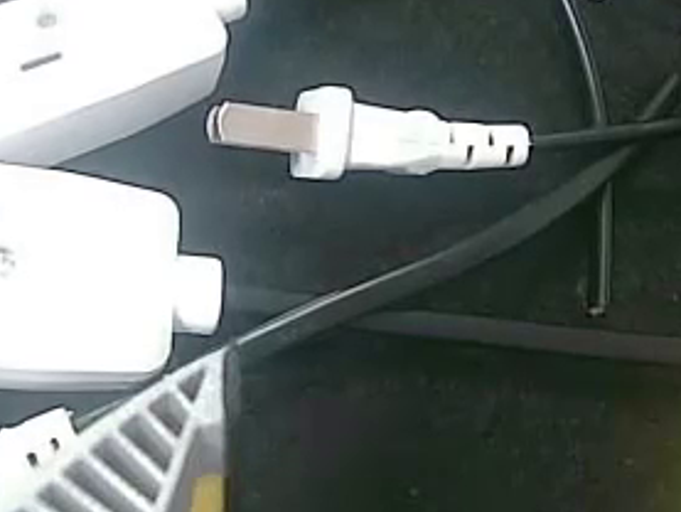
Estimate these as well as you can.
Say the depth of the spot at x=197, y=124.
Answer: 19.0 cm.
What is the depth value of the spot at x=640, y=136?
Answer: 19.5 cm.
Camera-to-spot at x=421, y=281 range?
Answer: 17.5 cm.
I'd like the distance from the camera to the spot at x=382, y=338.
Answer: 18.4 cm.
